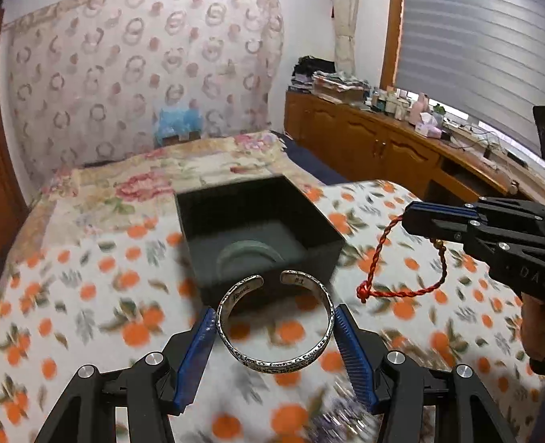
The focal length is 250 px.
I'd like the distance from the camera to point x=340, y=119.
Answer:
Point x=340, y=119 has a depth from the camera of 1607 mm.
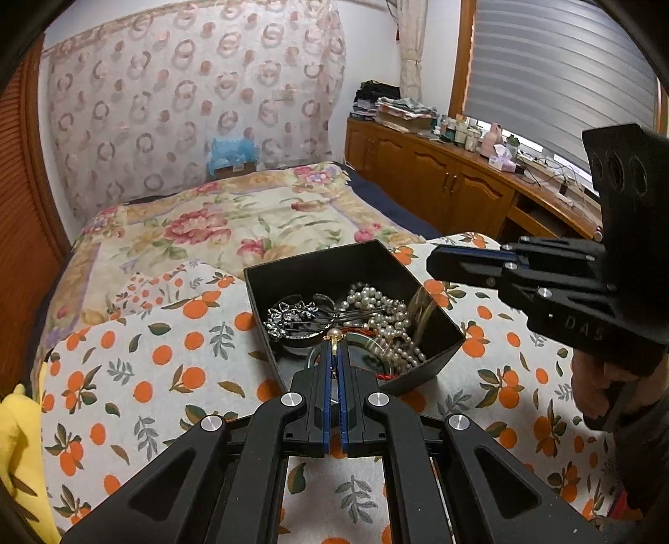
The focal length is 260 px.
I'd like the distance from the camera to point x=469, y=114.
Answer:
Point x=469, y=114 has a depth from the camera of 1381 mm.
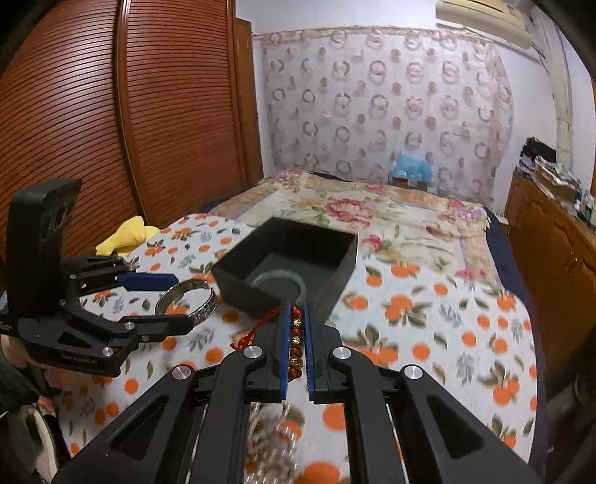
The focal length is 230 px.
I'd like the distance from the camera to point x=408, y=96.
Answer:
Point x=408, y=96 has a depth from the camera of 1401 mm.
